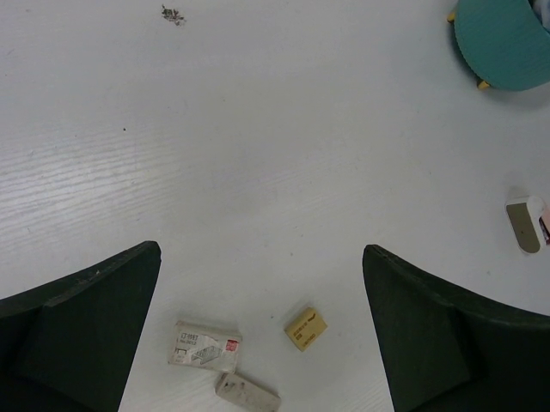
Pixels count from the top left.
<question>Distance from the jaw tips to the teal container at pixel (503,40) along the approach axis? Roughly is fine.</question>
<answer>about 26cm</answer>
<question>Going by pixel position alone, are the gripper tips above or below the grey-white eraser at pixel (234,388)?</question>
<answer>above</answer>
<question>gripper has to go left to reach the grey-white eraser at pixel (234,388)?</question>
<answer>yes</answer>
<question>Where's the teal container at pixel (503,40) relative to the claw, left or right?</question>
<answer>right</answer>
